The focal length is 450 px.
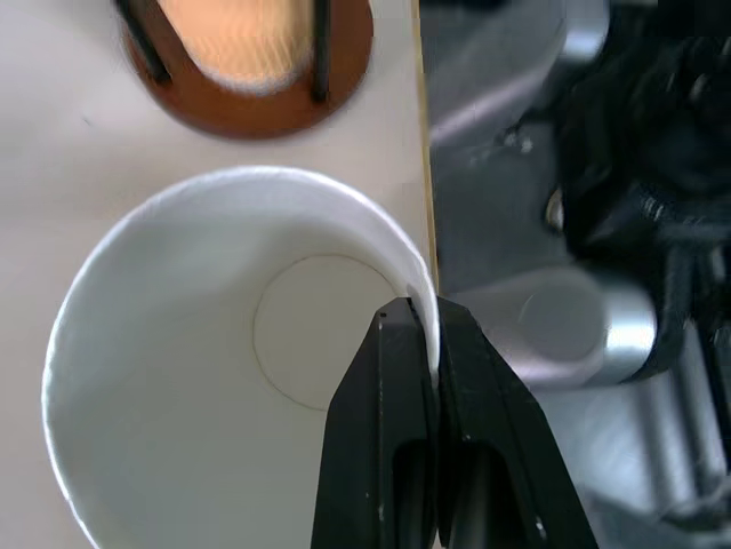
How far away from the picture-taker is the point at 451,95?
1.308 feet

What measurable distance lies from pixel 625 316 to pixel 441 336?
0.893ft

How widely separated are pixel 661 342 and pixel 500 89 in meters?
0.22

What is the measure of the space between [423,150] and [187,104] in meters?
0.10

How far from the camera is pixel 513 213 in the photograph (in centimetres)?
93.2

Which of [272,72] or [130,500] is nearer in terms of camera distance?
[130,500]

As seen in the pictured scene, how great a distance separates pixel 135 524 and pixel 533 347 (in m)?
0.29

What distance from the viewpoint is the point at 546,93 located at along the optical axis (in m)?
0.34

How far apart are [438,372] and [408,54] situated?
0.19m

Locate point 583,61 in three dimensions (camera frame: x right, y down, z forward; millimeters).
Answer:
(156, -154, 320)

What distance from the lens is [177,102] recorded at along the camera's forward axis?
0.626 feet

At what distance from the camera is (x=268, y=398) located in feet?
0.44

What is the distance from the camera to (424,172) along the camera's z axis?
8.02 inches

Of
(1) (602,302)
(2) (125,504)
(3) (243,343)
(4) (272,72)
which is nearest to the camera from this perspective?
(2) (125,504)

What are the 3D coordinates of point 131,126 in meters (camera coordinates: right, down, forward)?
(-0.104, -0.067, 0.199)

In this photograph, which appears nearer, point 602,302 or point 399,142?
point 399,142

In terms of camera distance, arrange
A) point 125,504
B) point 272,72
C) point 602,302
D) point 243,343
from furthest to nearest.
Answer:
point 602,302, point 272,72, point 243,343, point 125,504

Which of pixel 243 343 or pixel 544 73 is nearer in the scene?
pixel 243 343

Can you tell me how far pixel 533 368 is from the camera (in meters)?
0.32

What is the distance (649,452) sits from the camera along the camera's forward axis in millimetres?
876

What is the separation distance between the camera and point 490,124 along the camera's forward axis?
38.2 cm

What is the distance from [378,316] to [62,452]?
5.4 cm

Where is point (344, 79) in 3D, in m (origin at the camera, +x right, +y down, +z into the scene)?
(-0.010, -0.088, 0.201)
